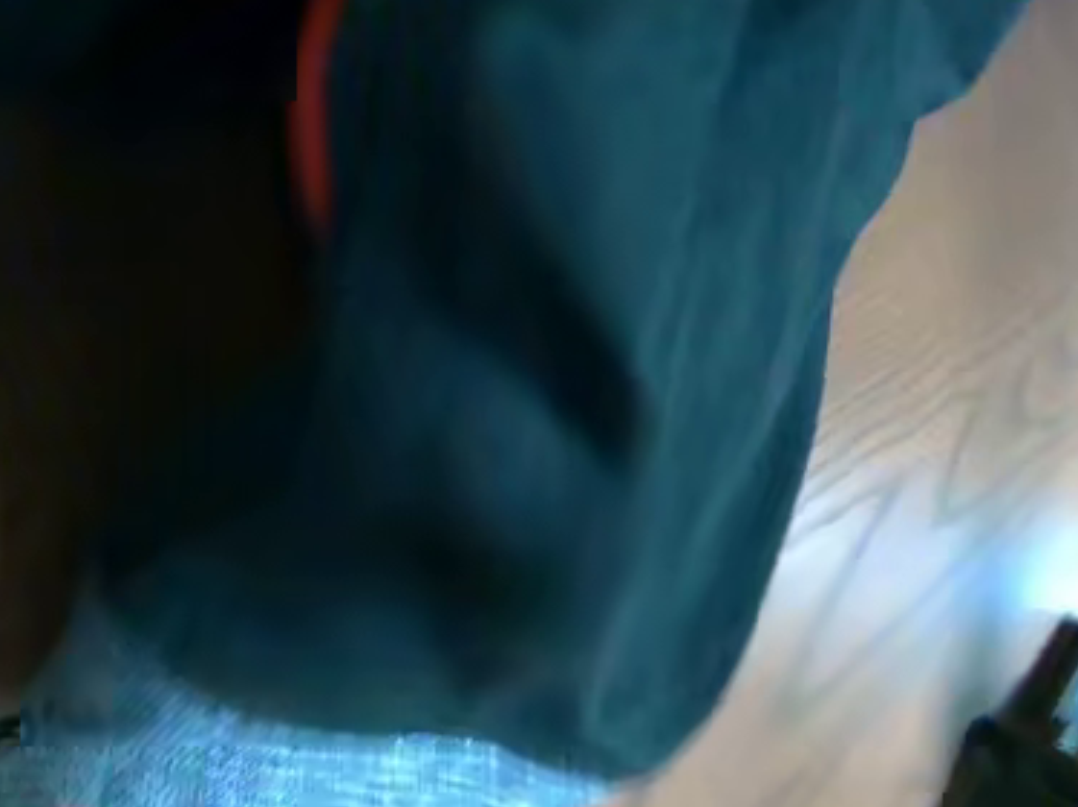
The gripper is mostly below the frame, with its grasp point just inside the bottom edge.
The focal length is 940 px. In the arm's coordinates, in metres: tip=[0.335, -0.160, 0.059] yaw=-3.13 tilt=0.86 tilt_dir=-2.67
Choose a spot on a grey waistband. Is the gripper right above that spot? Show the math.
Grey waistband: pixel (341, 785)
Going straight down, the gripper lands at: (386, 724)
Error right in the image ~ 0.003 m
Error up in the image ~ -0.013 m
Image right, in the arm's axes = (cos(yaw), sin(yaw)) = (cos(-3.13), sin(-3.13)) = (-1.000, -0.012)
Image up, in the arm's axes = (-sin(yaw), cos(yaw)) = (0.012, -1.000)
Move = error right * image right + error up * image up = 0.003 * (-1.000, -0.012) + (-0.013) * (0.012, -1.000) = (-0.003, 0.013) m
Goal = tip + move = (0.335, -0.160) + (-0.003, 0.013) = (0.332, -0.147) m
Length of the move = sqrt((-0.003)**2 + 0.013**2) = 0.013 m
Lined up (within 0.02 m)? 0.013 < 0.02, so yes
